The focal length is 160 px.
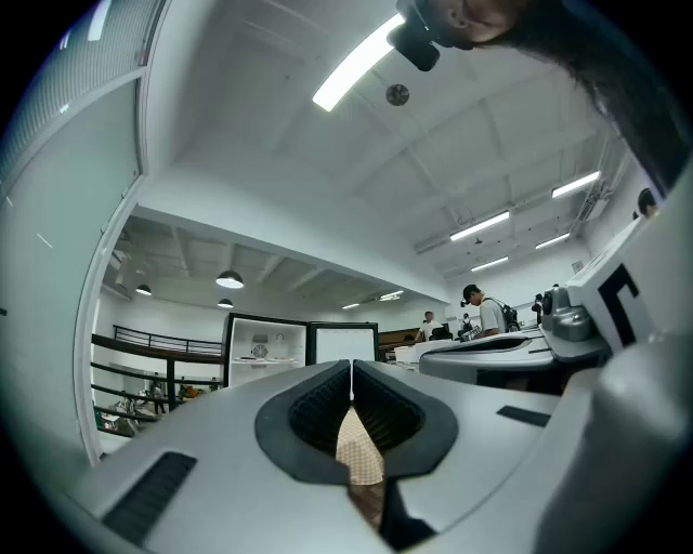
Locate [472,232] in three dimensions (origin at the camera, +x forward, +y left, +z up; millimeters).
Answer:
(2648, -2382, 895)

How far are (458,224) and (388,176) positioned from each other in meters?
2.23

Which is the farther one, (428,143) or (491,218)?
(491,218)

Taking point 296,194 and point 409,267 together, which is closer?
point 296,194

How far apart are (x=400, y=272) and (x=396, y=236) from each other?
95.8 centimetres

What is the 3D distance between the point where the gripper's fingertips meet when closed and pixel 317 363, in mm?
796

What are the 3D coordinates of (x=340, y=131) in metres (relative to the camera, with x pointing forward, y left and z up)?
(1.891, 0.121, 2.133)

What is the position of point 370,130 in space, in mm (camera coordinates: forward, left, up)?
(1877, -318, 2152)

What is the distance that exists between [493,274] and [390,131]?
567.2cm

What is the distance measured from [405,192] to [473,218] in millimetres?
1850

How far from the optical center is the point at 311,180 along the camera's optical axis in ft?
7.89

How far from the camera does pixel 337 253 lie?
235.2 cm

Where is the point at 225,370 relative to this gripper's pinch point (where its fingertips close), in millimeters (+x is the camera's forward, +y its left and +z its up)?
(429, 527, -337)

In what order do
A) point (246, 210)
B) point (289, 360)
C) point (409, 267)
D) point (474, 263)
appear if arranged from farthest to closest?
1. point (474, 263)
2. point (409, 267)
3. point (246, 210)
4. point (289, 360)

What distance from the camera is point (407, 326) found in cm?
530.5

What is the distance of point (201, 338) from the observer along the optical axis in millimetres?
3634

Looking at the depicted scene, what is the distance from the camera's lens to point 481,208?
2.92 meters

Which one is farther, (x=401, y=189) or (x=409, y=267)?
(x=409, y=267)

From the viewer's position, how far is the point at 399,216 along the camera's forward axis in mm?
3431

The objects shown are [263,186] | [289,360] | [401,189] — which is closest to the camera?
[289,360]

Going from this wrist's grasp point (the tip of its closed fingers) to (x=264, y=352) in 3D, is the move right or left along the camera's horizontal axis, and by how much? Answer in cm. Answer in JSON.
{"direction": "left", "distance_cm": 50.0}

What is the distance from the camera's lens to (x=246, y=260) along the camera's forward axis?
3.81 meters

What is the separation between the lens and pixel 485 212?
3007mm

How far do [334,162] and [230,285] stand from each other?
2864 mm

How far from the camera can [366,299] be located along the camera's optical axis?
228.80 inches

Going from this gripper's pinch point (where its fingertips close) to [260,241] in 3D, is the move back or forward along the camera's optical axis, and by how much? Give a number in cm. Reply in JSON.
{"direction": "forward", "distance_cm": 153.4}

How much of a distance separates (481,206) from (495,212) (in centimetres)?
46.8
